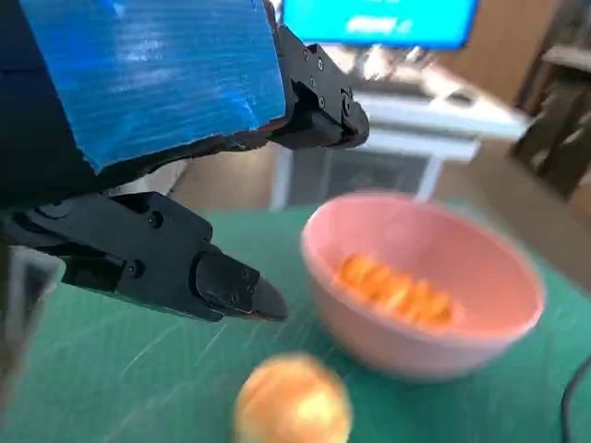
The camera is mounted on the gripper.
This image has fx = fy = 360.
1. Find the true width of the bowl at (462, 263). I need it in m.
0.168 m.
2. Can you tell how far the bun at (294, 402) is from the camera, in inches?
8.5 in.
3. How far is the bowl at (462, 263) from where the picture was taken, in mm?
352 mm.
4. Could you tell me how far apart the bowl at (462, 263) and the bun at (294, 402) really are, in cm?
22.4 cm.
